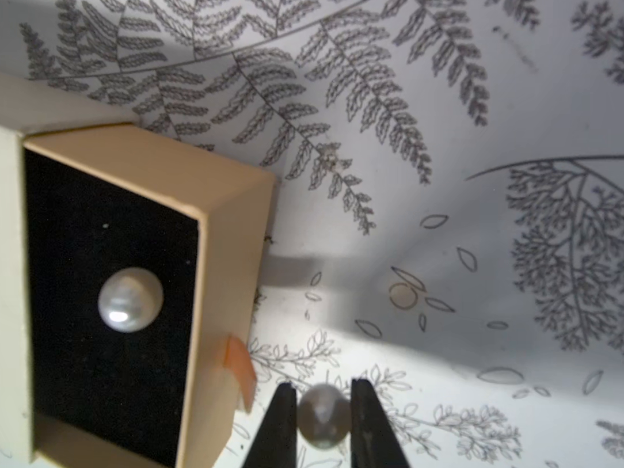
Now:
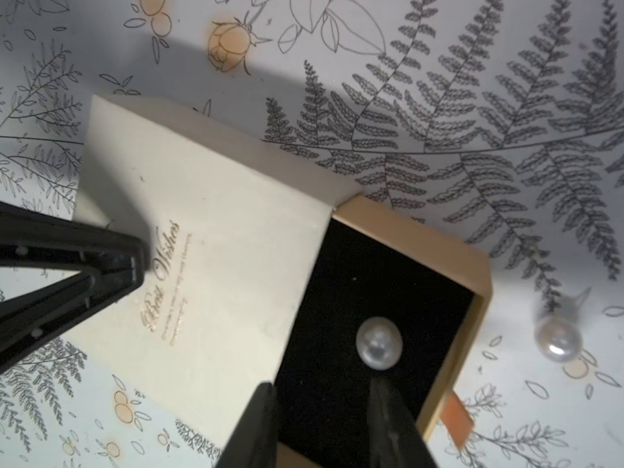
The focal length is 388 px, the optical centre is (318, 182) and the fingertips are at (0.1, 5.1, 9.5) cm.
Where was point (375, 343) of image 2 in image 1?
[117, 300]
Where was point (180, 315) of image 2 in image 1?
out of view
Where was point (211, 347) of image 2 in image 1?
out of view
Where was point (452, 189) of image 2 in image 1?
[234, 100]
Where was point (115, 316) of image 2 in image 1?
out of view
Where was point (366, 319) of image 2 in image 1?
[115, 272]
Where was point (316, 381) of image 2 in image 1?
[100, 355]
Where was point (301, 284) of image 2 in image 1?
[18, 239]
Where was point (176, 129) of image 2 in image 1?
out of view
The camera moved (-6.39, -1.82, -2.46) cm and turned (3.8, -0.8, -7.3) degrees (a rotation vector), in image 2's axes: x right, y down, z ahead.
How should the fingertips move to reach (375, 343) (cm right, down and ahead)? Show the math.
In image 1: (117, 300)
Lens distortion: small
Without the rotation = (117, 300) rotated by (-3.8, 0.8, 7.3) degrees = (105, 301)
Shift in x = 105 - 375 = -270 px
Pixels from centre = 105 - 318 = -213 px
Depth = (focal length * move right - pixels from centre * move ahead) / shift = (388 * (-6.39) - (-213) * (-2.46)) / (-270) = (-2479.32 - 523.98) / (-270) = -3003.3 / (-270) = 11.1 cm
Right of the camera: about 1.6 cm
Down from the camera: about 4.3 cm
Offset = (right, down, depth) - fingertips = (1.6, 4.3, 11.1) - (0.1, 5.1, 9.5) = (1.5, -0.8, 1.6) cm
Between the fingers? no
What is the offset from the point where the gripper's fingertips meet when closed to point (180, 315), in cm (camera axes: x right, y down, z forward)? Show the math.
In image 1: out of view, so can't triangulate
Depth: about 13.0 cm
Right of the camera: about -4.6 cm
Down from the camera: about 4.1 cm
Offset = (right, down, depth) - fingertips = (-4.6, 4.1, 13.0) - (0.1, 5.1, 9.5) = (-4.7, -1.0, 3.5) cm
Between the fingers? no
